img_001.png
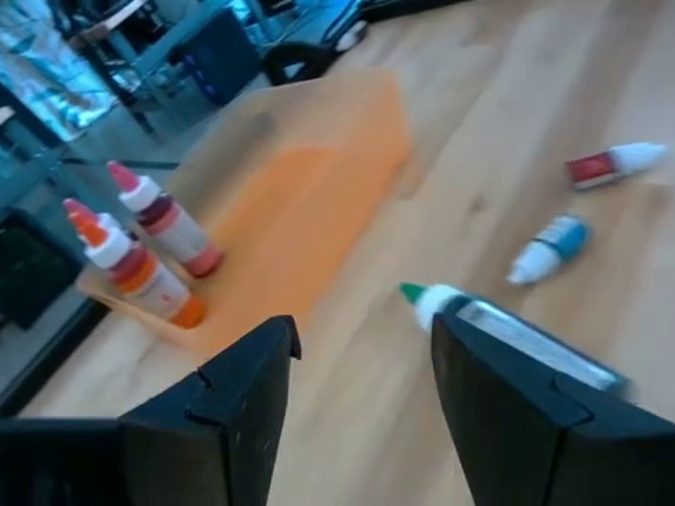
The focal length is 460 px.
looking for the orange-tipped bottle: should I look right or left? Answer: left
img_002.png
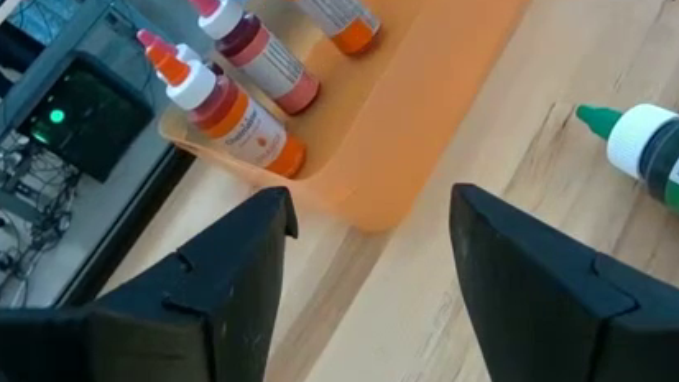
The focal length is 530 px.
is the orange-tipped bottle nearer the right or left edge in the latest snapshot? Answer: left
